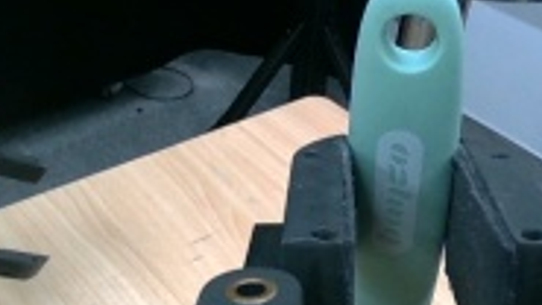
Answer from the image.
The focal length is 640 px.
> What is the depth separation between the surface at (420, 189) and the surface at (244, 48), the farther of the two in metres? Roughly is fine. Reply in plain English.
By about 1.9 m.
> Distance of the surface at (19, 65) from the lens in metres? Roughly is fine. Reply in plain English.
The camera is 1.6 m from the surface at (19, 65).
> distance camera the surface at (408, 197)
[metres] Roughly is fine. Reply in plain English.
I'd estimate 0.1 m.
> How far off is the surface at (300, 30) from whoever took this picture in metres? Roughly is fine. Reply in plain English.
Its depth is about 1.8 m.
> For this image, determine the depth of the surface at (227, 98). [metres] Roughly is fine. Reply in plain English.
About 2.0 m.
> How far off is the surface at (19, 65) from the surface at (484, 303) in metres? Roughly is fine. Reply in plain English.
~1.7 m
